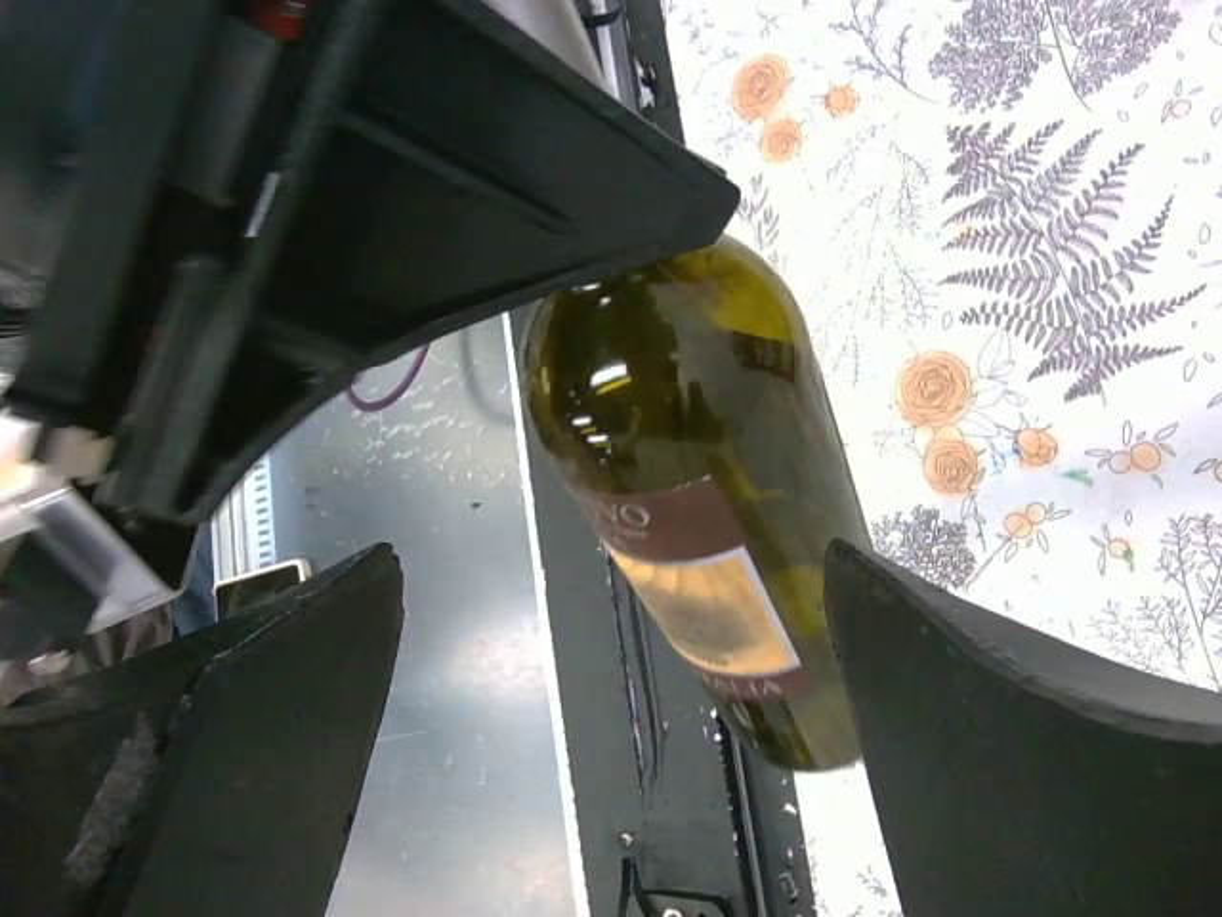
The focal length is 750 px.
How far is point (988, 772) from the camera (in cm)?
8.4
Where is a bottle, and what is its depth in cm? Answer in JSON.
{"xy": [676, 396], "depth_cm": 15.9}
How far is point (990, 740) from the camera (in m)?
0.084
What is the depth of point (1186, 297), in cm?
32.7
